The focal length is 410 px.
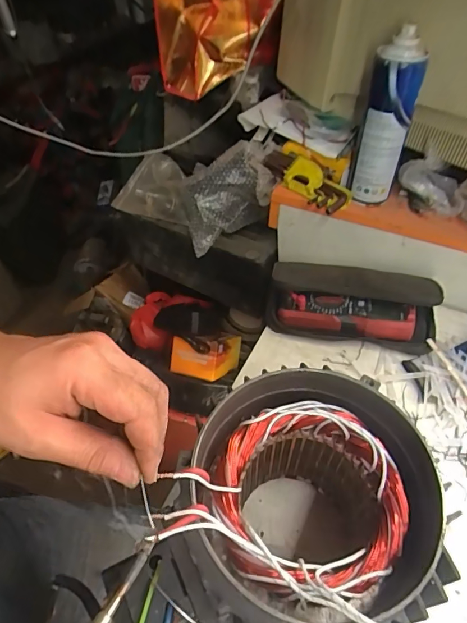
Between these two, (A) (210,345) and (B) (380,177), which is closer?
(B) (380,177)

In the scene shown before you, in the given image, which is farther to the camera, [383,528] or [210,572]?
[383,528]

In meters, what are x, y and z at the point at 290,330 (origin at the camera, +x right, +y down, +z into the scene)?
(0.082, 0.027, 0.593)

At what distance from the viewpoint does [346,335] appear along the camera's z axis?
1.887 feet

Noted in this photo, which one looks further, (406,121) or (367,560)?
(406,121)

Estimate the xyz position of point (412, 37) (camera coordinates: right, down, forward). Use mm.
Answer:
(207, -316, 473)

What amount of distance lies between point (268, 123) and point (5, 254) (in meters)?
1.23

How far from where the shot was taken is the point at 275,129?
2.237 ft

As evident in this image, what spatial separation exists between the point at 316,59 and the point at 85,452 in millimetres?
786

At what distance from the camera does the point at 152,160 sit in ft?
2.79

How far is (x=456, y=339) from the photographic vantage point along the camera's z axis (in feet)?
1.92

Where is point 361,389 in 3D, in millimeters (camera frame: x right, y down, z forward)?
(99, 61, 318)

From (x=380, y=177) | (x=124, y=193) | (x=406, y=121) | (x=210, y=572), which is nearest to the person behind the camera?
(x=210, y=572)

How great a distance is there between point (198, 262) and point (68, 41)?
1.95 m

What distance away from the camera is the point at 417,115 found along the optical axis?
0.54 metres

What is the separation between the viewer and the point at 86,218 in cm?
196.5

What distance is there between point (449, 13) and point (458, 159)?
16.6cm

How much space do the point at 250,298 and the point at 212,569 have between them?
580 mm

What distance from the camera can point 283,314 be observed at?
0.58 metres

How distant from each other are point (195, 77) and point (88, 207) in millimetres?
1546

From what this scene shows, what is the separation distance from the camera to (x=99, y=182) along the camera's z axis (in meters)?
2.05

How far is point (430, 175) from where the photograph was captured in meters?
0.60

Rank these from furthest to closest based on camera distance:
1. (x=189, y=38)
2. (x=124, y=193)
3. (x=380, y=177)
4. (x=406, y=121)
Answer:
(x=124, y=193), (x=189, y=38), (x=380, y=177), (x=406, y=121)
